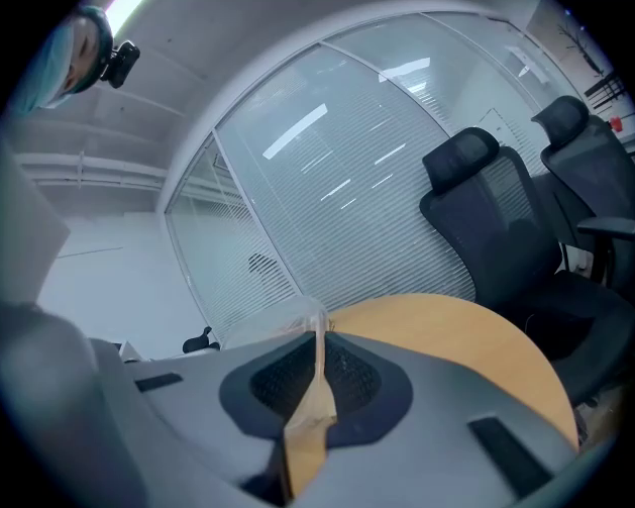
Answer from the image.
**Question:** Estimate how far from the lens point [383, 326] is.
[A] 780 mm
[B] 402 mm
**Answer:** [B] 402 mm

**Question:** What's the camera's distance to point [197, 226]?
[A] 671 mm
[B] 1119 mm
**Answer:** [B] 1119 mm

**Question:** Give me the depth of point [285, 149].
[A] 1154 mm
[B] 773 mm
**Answer:** [B] 773 mm

**Question:** Which sits further from the lens, point [190, 303] or point [283, 197]?
[A] point [283, 197]
[B] point [190, 303]
**Answer:** [B] point [190, 303]

